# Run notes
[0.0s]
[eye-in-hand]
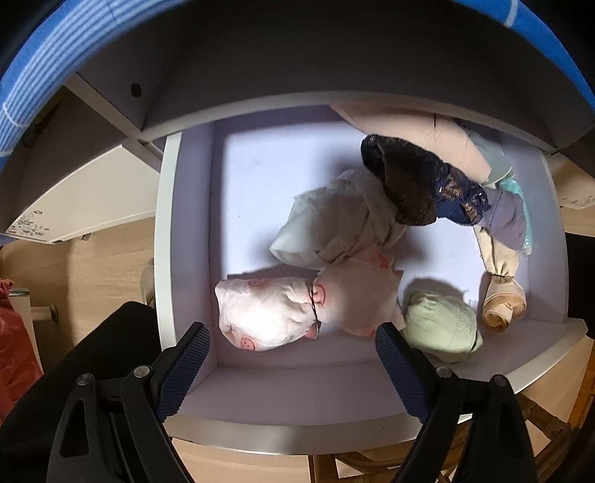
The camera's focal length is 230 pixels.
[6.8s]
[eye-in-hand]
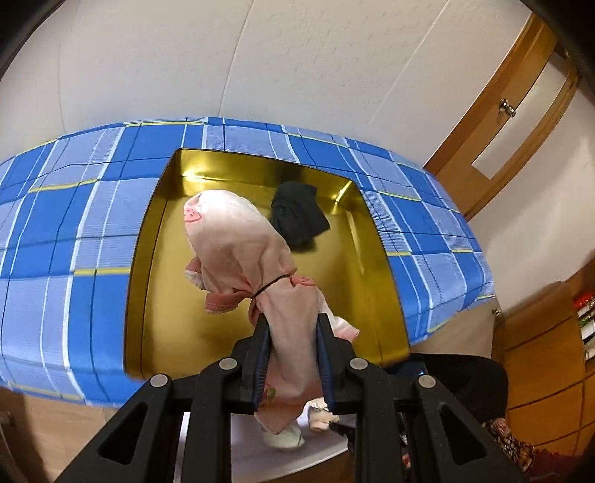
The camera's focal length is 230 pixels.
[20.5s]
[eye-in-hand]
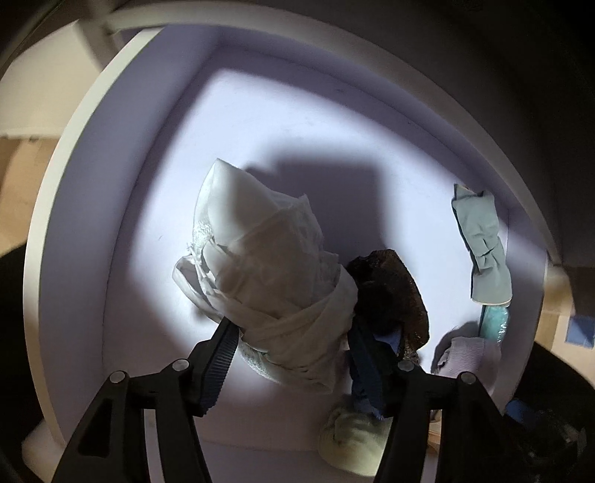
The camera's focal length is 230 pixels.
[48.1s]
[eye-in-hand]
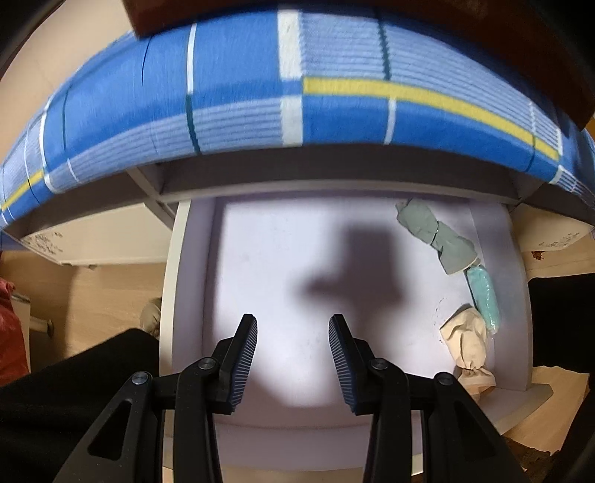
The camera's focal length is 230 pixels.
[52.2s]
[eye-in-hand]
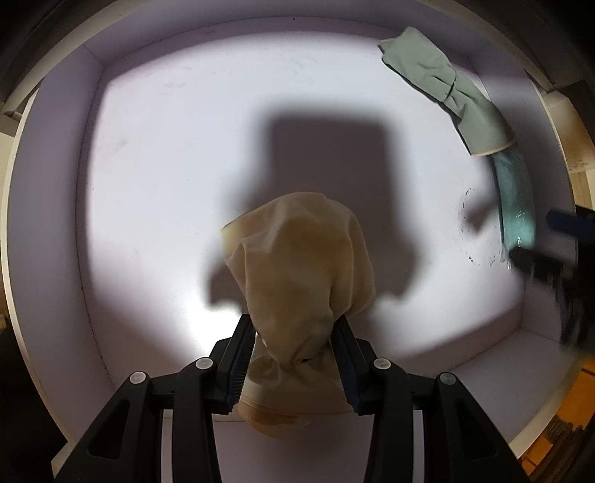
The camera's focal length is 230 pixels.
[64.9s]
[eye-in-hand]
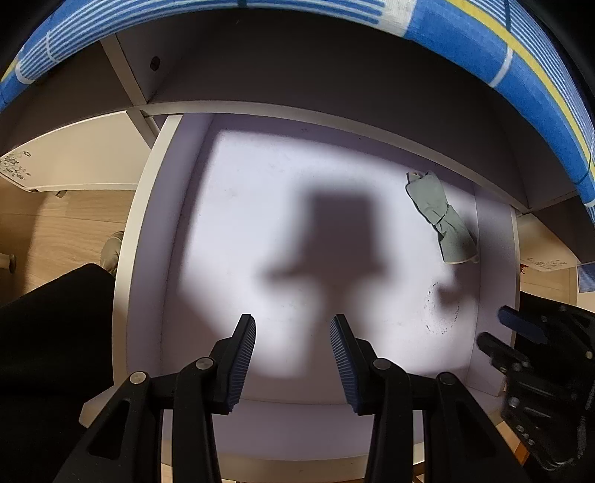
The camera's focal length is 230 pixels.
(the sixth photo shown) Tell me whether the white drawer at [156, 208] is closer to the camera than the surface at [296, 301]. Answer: yes
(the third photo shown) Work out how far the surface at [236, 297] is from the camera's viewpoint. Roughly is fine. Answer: 97 mm
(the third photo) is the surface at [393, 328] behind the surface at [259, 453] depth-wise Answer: no
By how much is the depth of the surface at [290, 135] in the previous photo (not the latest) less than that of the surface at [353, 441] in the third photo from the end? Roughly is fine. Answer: 69 mm
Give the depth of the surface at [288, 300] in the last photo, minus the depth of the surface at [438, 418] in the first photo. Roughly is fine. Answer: 173 mm
